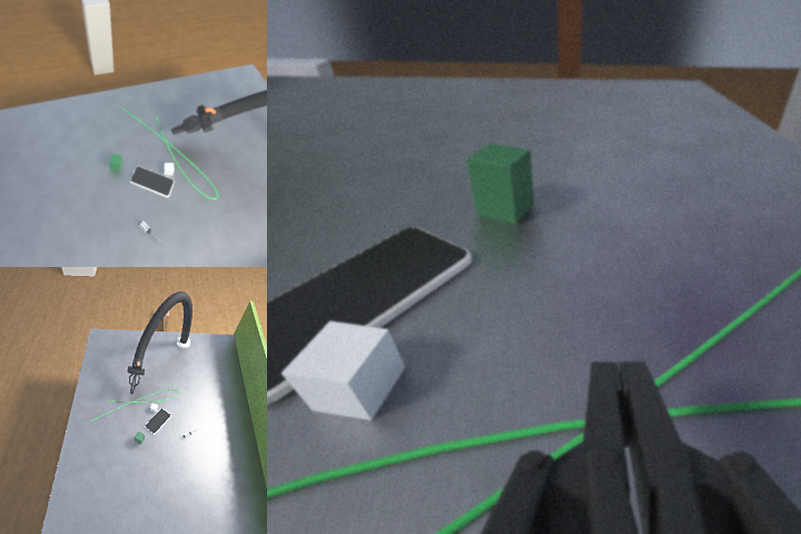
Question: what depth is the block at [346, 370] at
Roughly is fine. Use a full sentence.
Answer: The picture puts the block at [346, 370] at a depth of 187 mm.

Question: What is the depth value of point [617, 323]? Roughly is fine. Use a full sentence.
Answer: From the lens, point [617, 323] is about 238 mm away.

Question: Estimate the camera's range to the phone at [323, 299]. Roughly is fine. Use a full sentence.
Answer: The distance from the camera to the phone at [323, 299] is 264 mm.

